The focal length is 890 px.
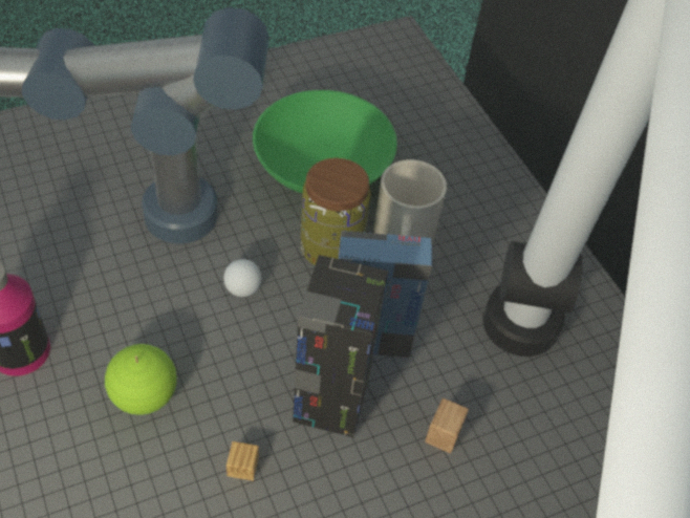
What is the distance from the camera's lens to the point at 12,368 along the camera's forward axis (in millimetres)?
924

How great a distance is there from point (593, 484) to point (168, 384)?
0.444 metres

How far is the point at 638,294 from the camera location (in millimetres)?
458

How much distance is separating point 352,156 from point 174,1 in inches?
57.38

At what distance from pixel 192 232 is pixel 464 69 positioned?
1445mm

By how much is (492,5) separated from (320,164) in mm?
562

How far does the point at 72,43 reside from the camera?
96.9cm

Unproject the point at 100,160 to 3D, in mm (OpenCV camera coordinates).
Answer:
(-316, -126, 1138)

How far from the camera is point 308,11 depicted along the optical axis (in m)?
2.436

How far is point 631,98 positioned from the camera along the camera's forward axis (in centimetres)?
68.6

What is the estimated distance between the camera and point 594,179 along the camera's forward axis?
770 mm

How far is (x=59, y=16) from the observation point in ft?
7.715

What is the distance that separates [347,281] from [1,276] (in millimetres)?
336

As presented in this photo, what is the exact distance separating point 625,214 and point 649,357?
842 millimetres

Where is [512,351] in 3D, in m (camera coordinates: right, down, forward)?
(0.186, 0.103, 0.992)

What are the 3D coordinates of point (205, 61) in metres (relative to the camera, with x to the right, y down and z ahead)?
(-0.134, -0.189, 0.850)

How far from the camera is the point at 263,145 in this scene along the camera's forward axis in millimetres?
1137

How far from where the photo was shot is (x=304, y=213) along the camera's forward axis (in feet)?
3.288
